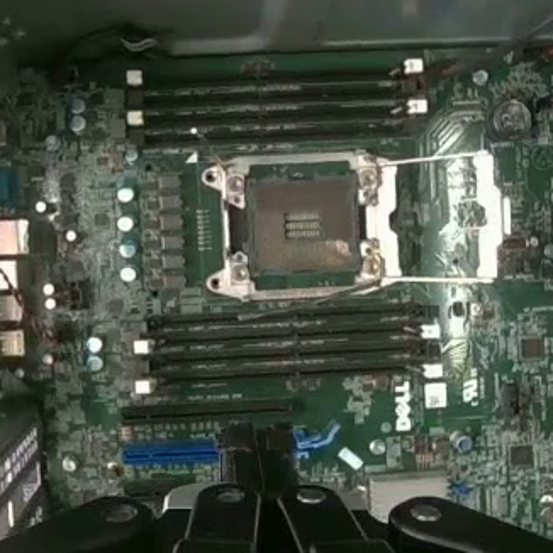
(1) Not the length, the width: how wide is the processor chip at pixel (302, 221), in centimeters? Roughly is fine.
Solution: 6 cm
(2) Distance of the processor chip at pixel (302, 221) from the lens, in centimeters? Roughly is fine.
Solution: 35 cm
